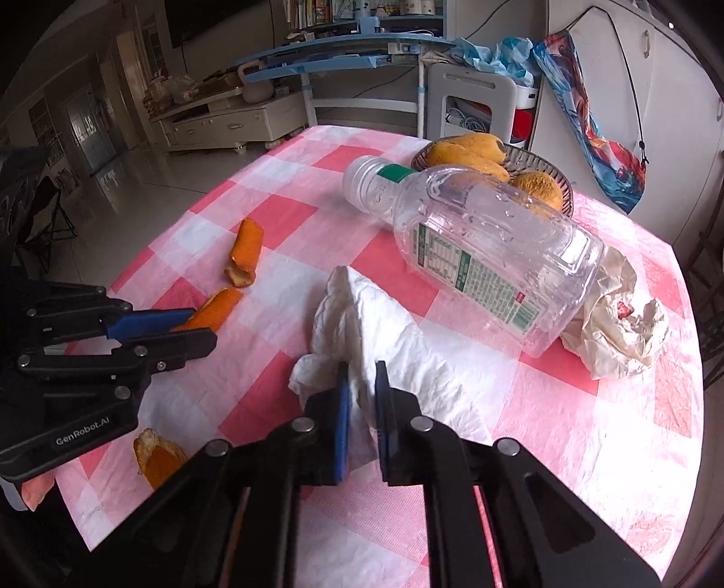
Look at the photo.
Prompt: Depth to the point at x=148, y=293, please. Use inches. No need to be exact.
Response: It's about 7 inches away.

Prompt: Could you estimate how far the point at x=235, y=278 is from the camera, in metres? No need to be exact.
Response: 0.16 metres or so.

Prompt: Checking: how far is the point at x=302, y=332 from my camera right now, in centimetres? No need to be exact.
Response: Its depth is about 14 centimetres.

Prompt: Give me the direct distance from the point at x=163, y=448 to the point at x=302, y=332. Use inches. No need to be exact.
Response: Roughly 4 inches in a straight line.

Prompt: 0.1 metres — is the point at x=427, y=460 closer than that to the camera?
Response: yes

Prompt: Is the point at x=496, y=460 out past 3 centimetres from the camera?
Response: yes

